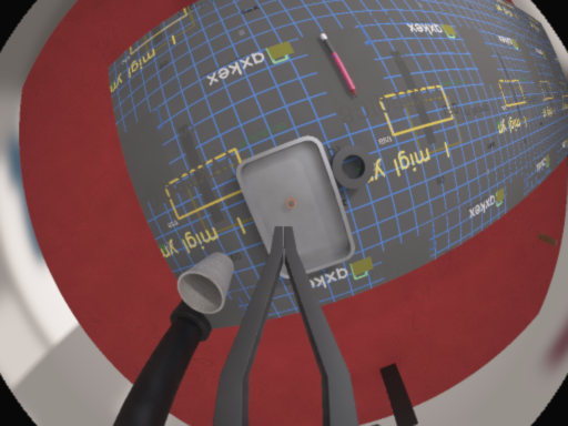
At what distance from the camera does the tray located at (x=311, y=199) appear? A rough figure will do. Tell me briefly. Answer: Its depth is about 11 inches.
Can you tell how far the pen located at (x=338, y=63) is from the camera? A rough figure will do. Tell me briefly. Answer: 9 inches from the camera.
Compute the norm of the vector from the pen located at (x=338, y=63) to the cup located at (x=202, y=287). A rough figure will do. Tell me briefly. Answer: They're about 15 inches apart.
What's the distance from my viewpoint to the cup located at (x=202, y=287)? A rough figure will do. Tell me briefly. Answer: Approximately 11 inches.
What depth does the camera see the spot at (x=340, y=335) at? A rough figure will do. Tell me briefly. Answer: 56 inches or so.
Guess how far the spot at (x=354, y=201) is from the lens. A rough figure will do. Tell me briefly. Answer: The depth is 11 inches.
does the spot at (x=357, y=154) sit further than 4 inches away from the lens
(Y/N) Answer: Y.
From this vantage point, how far off is the spot at (x=148, y=288)? A rough figure will do. Tell me briefly. Answer: About 57 inches.
